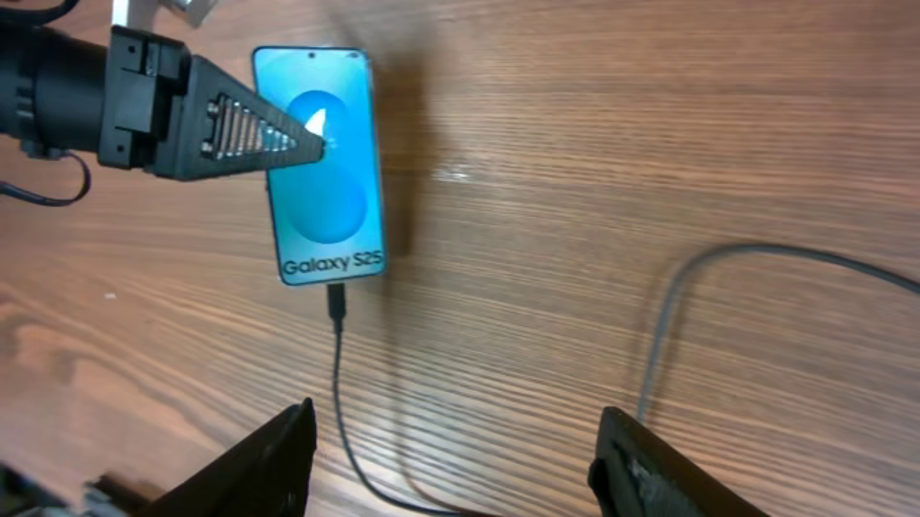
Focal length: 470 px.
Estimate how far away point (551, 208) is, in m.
0.285
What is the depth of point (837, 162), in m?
0.225
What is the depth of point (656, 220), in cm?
26.1
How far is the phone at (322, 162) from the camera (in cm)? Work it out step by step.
Physical size ≈ 14.2 cm
Opposite edges: (309, 48), (336, 281)
Size in pixels = √((336 - 309)² + (281 - 48)²) = 235 px
Distance from the camera = focal length × physical size / size in pixels = 470 × 14.2 / 235 = 28.4 cm
